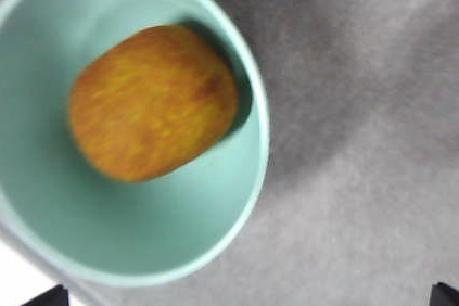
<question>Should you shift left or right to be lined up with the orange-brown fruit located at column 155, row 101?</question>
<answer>Left</answer>
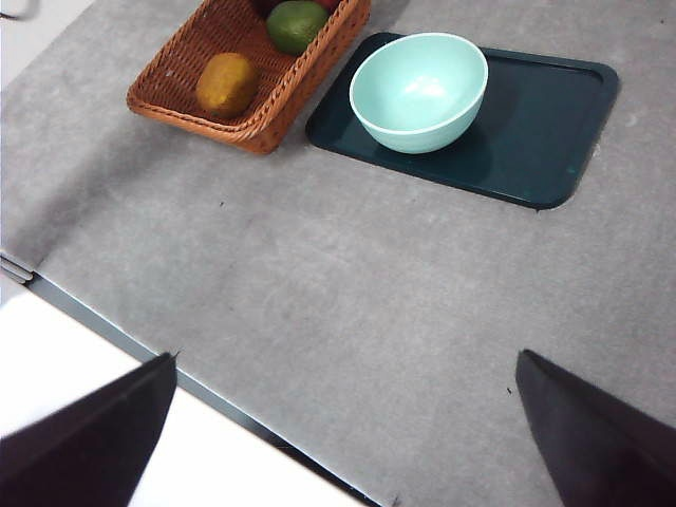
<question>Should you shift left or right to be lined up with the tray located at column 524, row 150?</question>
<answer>Right</answer>
